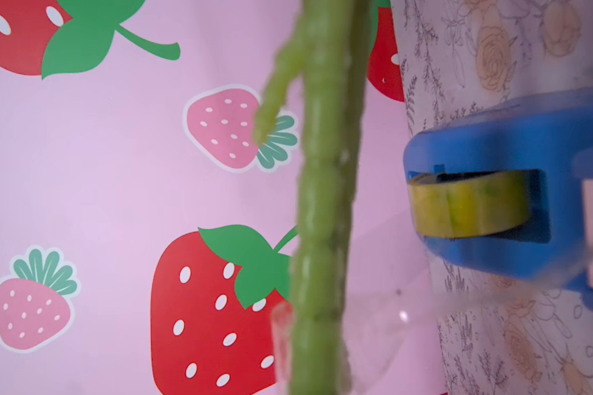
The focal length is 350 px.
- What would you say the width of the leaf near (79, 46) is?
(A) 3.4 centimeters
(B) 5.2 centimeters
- (B)
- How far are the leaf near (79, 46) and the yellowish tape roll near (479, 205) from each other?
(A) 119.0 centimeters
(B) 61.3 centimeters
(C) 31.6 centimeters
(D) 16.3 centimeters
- (C)
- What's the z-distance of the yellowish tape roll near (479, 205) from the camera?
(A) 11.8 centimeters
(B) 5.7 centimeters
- (A)
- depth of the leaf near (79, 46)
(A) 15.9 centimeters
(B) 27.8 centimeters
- (B)
